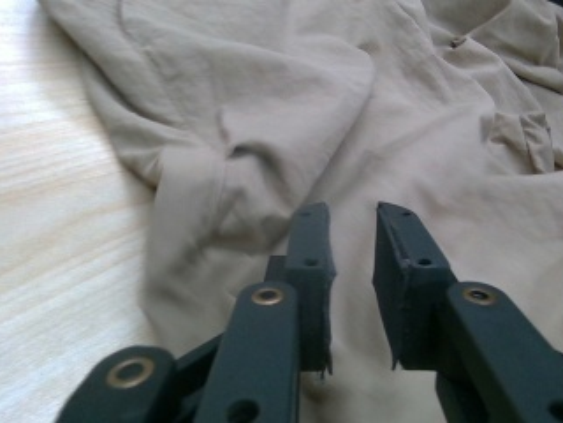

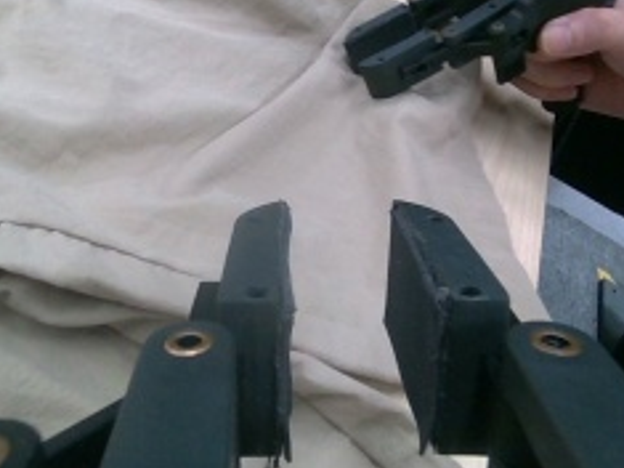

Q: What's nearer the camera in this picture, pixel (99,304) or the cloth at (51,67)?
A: Pixel (99,304)
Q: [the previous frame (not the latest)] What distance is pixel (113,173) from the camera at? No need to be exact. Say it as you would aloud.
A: Sixteen centimetres
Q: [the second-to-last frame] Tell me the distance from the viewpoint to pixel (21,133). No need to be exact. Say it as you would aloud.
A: Sixteen centimetres
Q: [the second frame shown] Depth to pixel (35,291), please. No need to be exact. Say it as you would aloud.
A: Sixteen centimetres
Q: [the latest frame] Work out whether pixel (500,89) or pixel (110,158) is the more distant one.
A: Pixel (500,89)
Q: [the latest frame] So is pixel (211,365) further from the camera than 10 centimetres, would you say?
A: No
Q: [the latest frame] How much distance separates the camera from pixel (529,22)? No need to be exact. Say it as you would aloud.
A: Twenty-eight centimetres
